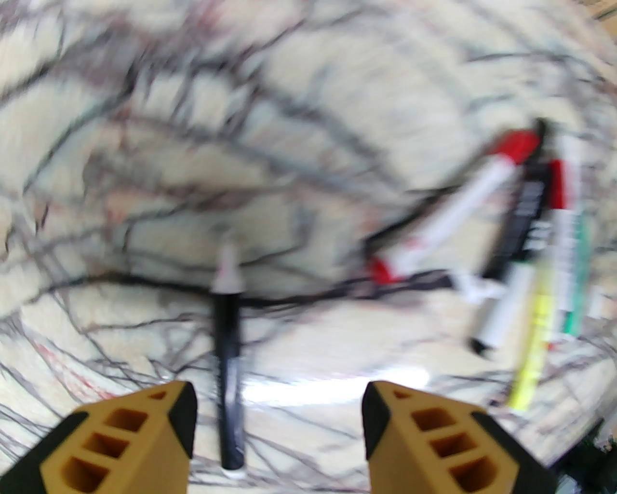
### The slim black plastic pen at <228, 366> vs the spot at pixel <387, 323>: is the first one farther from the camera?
no

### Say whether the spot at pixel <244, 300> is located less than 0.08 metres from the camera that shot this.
no

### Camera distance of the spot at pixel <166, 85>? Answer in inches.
5.7 inches

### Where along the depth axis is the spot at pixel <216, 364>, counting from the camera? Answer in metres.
0.139 metres

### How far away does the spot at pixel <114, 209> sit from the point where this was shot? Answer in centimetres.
14.5 centimetres

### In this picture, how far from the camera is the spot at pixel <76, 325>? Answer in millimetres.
143 millimetres

